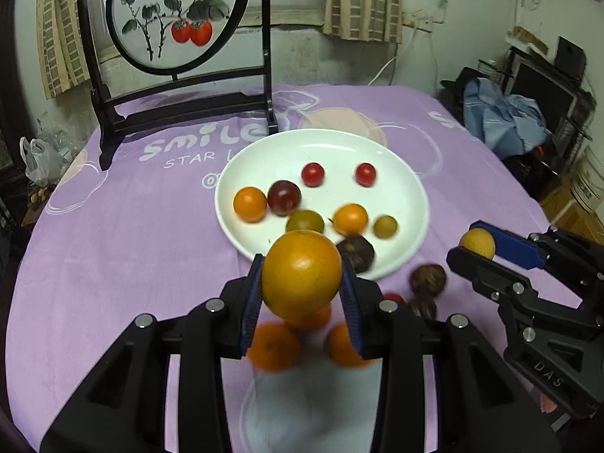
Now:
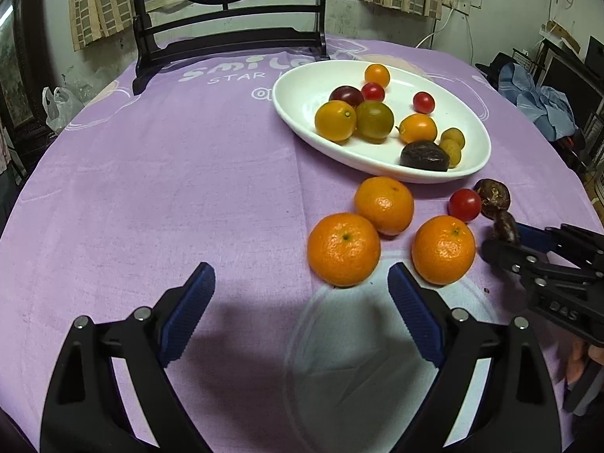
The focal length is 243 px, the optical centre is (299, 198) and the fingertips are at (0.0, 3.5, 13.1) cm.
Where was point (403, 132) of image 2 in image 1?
[335, 224]
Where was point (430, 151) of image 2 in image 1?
[355, 253]
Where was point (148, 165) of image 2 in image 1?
[122, 264]
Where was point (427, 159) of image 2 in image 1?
[352, 261]
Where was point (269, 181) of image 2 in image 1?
[217, 284]
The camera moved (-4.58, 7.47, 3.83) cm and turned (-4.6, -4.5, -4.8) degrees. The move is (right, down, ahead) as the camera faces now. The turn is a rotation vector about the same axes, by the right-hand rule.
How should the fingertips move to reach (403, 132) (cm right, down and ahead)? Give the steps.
In image 1: (335, 224)
Lens distortion: too large to triangulate
Estimated depth ≈ 21.6 cm
Right of the camera ≈ 10.1 cm
Down from the camera ≈ -6.5 cm
Offset = (right, down, depth) − fingertips = (10.1, -6.5, 21.6) − (0.0, 3.5, 13.1) = (10.1, -10.0, 8.5) cm
Between the fingers? no
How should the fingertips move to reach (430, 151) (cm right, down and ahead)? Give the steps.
In image 1: (355, 253)
Lens distortion: too large to triangulate
Estimated depth ≈ 17.9 cm
Right of the camera ≈ 10.9 cm
Down from the camera ≈ -4.0 cm
Offset = (right, down, depth) − fingertips = (10.9, -4.0, 17.9) − (0.0, 3.5, 13.1) = (10.9, -7.5, 4.8) cm
Between the fingers? no
